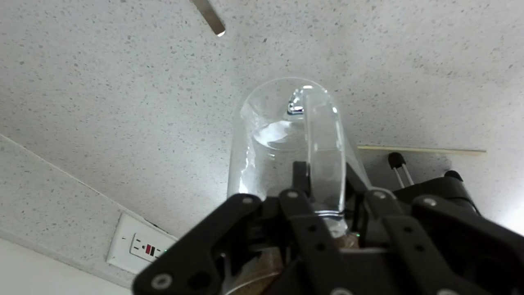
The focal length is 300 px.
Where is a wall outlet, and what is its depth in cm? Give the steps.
Location: (137, 234)
Opposite edges: (130, 272), (150, 223)
Span in the image = sqrt((150 - 130)**2 + (272 - 223)**2) = 53 px
Physical span ~ 8.7 cm
Depth = focal length * physical span / span in the image = 300 * 8.7 / 53 = 49.2 cm
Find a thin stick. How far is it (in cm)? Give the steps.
Location: (401, 148)
Opposite edges: (357, 147), (485, 153)
Span in the image = sqrt((485 - 357)**2 + (153 - 147)**2) = 128 px
Physical span ~ 18.4 cm
Depth = focal length * physical span / span in the image = 300 * 18.4 / 128 = 43.1 cm
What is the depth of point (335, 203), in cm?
14.5
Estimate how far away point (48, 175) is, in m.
0.403
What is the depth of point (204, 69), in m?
0.327
